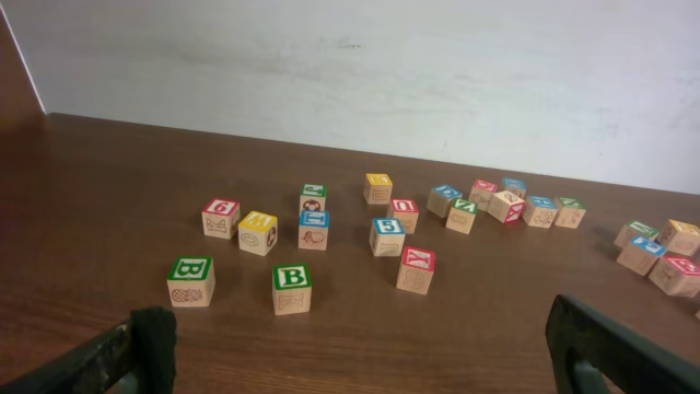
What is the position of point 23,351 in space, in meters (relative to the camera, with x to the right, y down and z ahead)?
(-0.230, 0.108, 0.248)

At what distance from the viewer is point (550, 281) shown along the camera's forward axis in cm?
37.9

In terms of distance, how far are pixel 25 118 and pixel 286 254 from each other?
55.1cm

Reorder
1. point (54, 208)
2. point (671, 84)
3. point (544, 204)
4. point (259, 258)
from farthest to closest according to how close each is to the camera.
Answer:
point (671, 84), point (544, 204), point (54, 208), point (259, 258)

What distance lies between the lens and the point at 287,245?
0.381m

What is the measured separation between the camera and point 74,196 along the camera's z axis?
0.414m

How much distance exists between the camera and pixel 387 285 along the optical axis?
347 mm

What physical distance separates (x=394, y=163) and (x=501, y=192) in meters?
0.183

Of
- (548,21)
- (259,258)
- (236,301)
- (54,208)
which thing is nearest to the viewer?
(236,301)

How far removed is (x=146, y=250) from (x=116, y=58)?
0.392 m

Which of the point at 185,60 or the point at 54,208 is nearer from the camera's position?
the point at 54,208

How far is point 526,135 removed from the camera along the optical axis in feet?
1.941

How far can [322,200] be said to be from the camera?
0.417 metres

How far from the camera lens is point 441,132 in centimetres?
59.8

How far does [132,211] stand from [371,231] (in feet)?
0.891

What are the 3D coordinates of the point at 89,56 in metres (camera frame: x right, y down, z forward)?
(-0.422, -0.229, 0.567)

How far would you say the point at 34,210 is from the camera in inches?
15.10

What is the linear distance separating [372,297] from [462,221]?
0.551 feet

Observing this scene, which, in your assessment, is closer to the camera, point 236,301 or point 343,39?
point 236,301

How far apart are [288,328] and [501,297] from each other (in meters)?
0.210

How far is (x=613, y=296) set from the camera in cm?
37.2

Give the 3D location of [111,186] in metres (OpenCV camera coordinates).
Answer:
(-0.299, -0.015, 0.440)

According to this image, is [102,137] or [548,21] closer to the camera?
[548,21]
